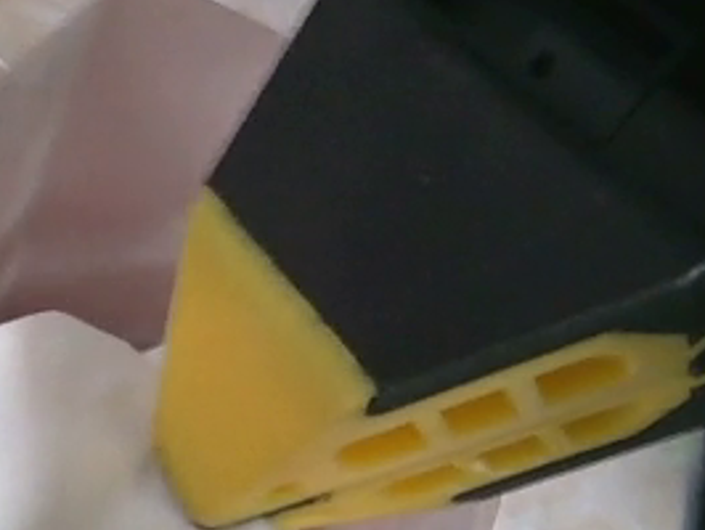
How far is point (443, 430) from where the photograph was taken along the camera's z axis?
0.122 meters

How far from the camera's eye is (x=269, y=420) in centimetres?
11.9

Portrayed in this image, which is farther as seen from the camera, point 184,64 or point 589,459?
point 184,64

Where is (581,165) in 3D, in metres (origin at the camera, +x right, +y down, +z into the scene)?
(0.022, -0.010, 0.110)

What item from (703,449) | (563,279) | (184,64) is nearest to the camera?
(563,279)

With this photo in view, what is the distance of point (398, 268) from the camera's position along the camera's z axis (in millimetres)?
111

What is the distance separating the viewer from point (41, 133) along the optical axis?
249mm

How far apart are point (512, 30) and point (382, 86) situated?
0.017 m

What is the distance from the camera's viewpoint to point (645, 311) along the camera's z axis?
105 millimetres

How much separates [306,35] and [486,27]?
21 mm

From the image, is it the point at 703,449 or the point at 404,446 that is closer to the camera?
the point at 404,446

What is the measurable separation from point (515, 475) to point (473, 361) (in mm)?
42

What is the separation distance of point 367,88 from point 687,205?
0.036m

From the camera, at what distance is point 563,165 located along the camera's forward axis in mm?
110

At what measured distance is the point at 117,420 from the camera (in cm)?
13.9

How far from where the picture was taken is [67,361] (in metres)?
0.138

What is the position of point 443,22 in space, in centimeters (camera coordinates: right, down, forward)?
(1.0, -2.8, 12.5)

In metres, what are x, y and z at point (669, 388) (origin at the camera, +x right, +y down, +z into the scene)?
(0.036, 0.014, 0.129)

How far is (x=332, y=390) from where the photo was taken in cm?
11.0

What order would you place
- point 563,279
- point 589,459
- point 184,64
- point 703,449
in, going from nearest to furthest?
point 563,279 < point 589,459 < point 184,64 < point 703,449

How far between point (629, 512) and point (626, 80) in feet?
1.523

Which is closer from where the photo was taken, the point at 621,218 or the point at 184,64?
the point at 621,218
